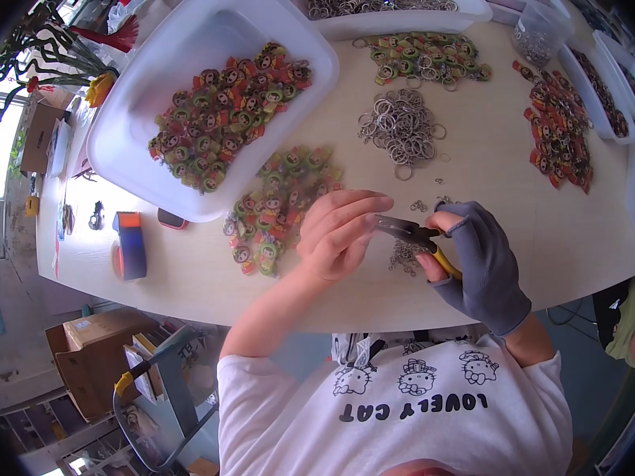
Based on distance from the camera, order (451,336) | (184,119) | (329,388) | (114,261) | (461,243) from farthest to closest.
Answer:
(114,261) > (451,336) > (184,119) > (329,388) > (461,243)

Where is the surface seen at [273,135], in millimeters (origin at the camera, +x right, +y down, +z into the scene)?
(-66, -153, 339)

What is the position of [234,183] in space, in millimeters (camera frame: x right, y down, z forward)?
(-130, -86, 361)

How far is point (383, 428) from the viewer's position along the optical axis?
171 mm

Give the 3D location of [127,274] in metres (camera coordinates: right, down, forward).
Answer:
(-0.420, 0.081, 0.414)

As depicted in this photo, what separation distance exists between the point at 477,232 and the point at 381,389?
0.19m

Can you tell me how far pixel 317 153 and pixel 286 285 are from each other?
18.4 cm

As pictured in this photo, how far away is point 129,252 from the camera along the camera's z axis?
40.9 centimetres

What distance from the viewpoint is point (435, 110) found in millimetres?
287

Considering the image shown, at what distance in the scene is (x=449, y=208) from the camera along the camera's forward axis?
184mm

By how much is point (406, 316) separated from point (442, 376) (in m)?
0.12

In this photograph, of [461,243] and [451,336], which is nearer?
[461,243]

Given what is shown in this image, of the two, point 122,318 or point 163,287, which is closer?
point 163,287

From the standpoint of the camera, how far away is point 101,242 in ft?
1.69

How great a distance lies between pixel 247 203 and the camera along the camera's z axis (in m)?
0.35

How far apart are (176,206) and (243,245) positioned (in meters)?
0.12

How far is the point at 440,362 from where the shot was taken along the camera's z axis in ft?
0.77

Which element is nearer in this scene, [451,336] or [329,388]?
[329,388]

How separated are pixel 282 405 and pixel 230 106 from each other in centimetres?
41.9

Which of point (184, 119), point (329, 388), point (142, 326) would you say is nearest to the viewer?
point (329, 388)

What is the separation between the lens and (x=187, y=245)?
1.312 ft

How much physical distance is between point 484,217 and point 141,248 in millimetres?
588

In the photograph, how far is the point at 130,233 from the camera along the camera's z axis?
41.5 cm
